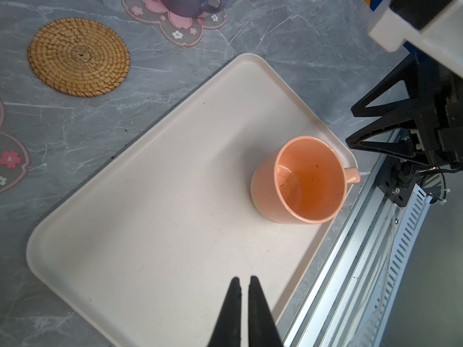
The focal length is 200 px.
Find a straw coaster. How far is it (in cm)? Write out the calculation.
Position in the image: (77, 51)
Edges: (60, 91), (99, 22)
Apparent span = √((99 − 60)² + (91 − 22)²) = 79 px
Physical span ≈ 10.5 cm
Depth = focal length × physical span / apparent span = 200 × 10.5 / 79 = 26.6 cm
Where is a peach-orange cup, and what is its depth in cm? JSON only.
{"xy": [299, 182], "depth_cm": 29.9}
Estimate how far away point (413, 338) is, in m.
0.32
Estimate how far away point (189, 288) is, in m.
0.24
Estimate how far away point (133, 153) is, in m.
0.25
